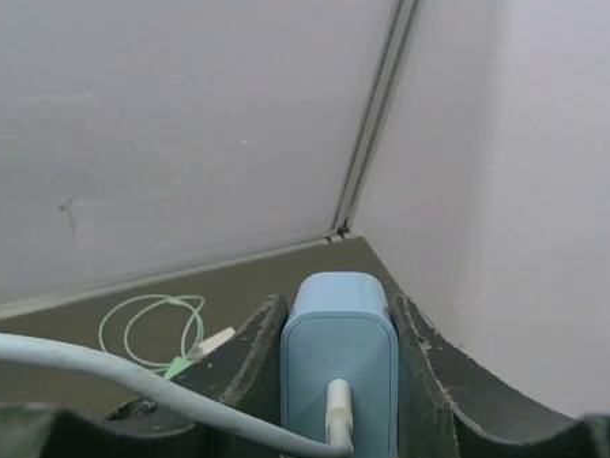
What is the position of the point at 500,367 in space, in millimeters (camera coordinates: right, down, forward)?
(283, 201, 749)

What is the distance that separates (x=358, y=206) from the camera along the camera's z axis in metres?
1.01

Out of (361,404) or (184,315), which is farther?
(184,315)

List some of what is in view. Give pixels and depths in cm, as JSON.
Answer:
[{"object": "plug", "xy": [339, 371], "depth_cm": 12.3}]

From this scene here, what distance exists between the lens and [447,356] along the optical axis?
0.313 feet

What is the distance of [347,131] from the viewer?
35.45 inches

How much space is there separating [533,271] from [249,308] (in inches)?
16.65

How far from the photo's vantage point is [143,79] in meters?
0.69

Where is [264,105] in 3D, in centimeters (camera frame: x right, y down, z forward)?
(-5.7, -18.0, 79.0)

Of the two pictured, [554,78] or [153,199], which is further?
[153,199]

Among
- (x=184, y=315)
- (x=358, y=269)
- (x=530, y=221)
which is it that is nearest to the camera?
(x=530, y=221)

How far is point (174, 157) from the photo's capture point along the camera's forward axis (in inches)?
31.01

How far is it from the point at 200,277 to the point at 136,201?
0.15 m

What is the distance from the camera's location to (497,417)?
0.07m

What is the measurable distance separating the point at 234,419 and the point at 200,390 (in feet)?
0.05

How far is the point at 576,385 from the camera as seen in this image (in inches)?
24.91

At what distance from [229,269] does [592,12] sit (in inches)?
24.76

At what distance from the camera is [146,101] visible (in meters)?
0.71
